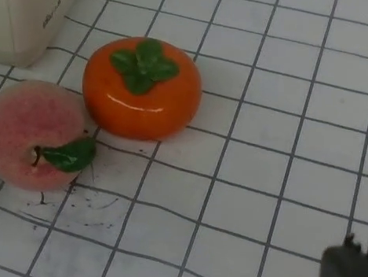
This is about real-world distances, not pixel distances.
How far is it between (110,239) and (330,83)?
228 millimetres

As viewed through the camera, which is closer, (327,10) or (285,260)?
(285,260)

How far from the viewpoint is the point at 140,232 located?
0.498m

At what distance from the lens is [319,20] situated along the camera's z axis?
0.644 metres

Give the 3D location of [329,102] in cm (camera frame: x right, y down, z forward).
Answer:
(11.3, -2.8, 58.5)

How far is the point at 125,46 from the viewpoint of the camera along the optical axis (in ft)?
1.753

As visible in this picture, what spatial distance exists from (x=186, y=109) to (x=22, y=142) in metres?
0.125

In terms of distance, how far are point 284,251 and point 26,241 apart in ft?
0.578

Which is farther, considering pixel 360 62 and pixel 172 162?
pixel 360 62

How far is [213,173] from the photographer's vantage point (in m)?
0.535

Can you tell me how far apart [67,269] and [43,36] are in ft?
0.633

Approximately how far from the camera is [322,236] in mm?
507

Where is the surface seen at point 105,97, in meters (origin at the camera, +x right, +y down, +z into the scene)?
(-0.056, -0.029, 0.513)

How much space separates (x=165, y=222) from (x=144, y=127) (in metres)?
0.070

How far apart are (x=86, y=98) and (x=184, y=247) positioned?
0.131m

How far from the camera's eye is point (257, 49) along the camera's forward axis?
620 millimetres

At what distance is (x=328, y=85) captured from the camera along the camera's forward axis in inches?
23.51

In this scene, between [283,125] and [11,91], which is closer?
[11,91]

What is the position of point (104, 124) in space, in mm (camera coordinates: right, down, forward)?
(-59, -10, 526)

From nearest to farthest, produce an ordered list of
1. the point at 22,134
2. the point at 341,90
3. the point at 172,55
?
the point at 22,134
the point at 172,55
the point at 341,90

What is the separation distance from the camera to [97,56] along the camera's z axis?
0.525 meters

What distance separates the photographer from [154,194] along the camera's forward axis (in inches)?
20.47

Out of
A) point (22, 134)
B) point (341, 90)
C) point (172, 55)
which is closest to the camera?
point (22, 134)
